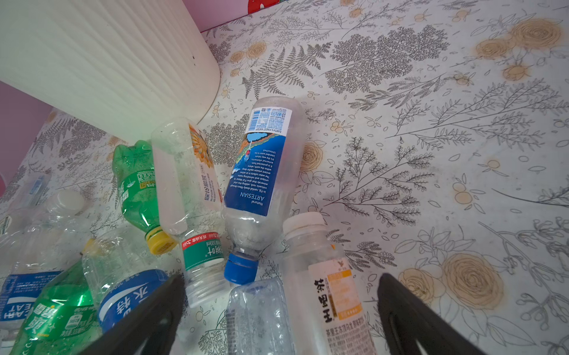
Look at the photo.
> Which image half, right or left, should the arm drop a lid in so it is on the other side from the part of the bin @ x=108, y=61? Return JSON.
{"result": "right"}
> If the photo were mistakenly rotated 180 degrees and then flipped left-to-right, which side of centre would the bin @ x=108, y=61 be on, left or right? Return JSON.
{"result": "left"}
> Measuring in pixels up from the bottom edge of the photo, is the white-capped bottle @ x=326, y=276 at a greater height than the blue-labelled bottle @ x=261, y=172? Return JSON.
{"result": "no"}
